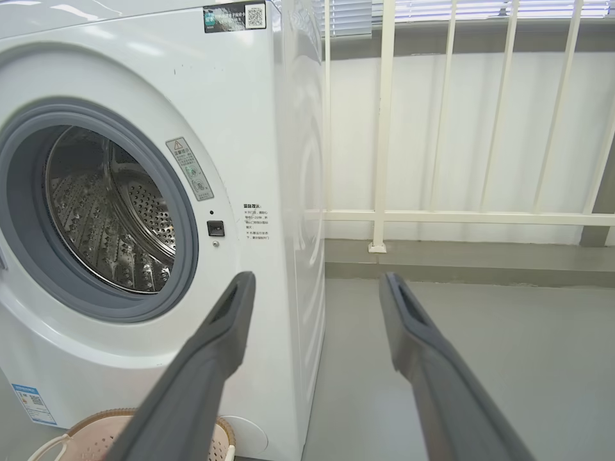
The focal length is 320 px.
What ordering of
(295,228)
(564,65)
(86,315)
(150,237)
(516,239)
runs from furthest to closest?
(516,239) > (564,65) > (150,237) > (86,315) > (295,228)

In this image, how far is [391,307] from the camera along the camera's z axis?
0.322ft

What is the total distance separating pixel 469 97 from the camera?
125.7 cm

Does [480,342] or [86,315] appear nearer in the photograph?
[86,315]

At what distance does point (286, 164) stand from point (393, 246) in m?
1.13

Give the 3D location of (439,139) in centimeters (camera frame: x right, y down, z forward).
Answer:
(51.2, -35.4, 125.3)

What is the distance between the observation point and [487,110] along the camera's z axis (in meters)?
1.26

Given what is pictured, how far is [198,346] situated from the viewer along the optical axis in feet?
0.25

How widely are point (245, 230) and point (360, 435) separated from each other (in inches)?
20.53

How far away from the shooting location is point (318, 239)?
737 millimetres

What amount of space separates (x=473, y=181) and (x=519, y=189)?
0.616 ft

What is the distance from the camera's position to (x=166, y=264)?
869 millimetres

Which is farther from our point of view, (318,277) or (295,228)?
(318,277)

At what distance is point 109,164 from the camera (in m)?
0.82

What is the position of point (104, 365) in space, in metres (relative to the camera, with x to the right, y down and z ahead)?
(-0.360, 0.238, 0.529)

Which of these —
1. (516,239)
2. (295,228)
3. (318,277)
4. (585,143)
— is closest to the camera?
(295,228)

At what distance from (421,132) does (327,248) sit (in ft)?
2.05

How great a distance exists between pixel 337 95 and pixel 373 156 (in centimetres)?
28.3

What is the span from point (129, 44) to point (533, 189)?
1.47m

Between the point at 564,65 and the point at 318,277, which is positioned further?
the point at 564,65

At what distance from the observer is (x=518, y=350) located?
858 mm

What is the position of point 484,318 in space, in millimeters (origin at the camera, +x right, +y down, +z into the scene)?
(583, 291, 1015)

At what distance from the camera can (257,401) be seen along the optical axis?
502 mm
